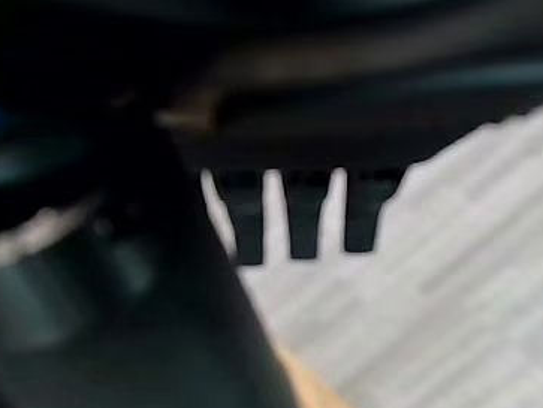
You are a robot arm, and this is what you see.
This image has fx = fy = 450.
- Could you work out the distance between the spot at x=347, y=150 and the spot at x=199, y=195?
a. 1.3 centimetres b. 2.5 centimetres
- b.
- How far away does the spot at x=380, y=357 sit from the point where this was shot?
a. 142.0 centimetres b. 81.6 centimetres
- b.
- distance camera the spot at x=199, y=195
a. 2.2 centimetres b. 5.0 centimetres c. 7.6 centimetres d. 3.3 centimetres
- c.
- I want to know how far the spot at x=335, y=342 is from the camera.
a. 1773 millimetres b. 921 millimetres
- b.
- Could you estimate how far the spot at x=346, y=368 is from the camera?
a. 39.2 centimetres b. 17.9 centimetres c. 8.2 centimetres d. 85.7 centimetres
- d.
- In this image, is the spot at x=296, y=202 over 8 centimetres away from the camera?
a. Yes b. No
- a.
